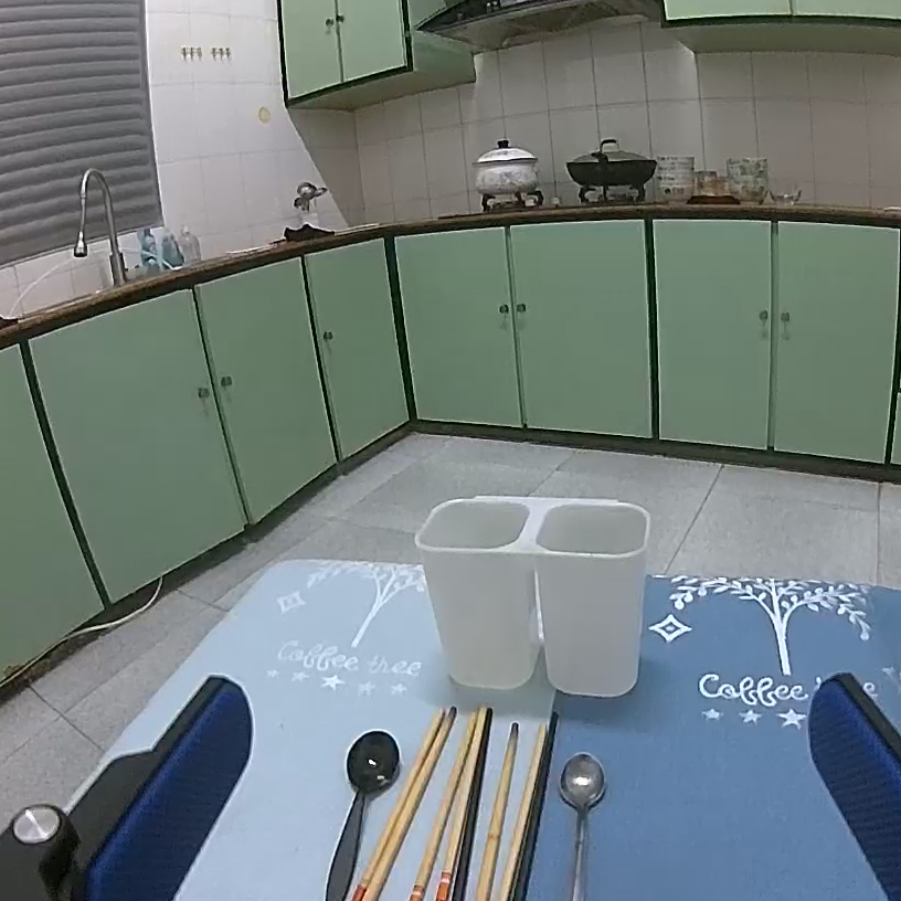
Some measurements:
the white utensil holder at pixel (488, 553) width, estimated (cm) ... 14.1
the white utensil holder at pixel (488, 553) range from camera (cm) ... 42.3
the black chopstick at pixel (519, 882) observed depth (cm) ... 32.6
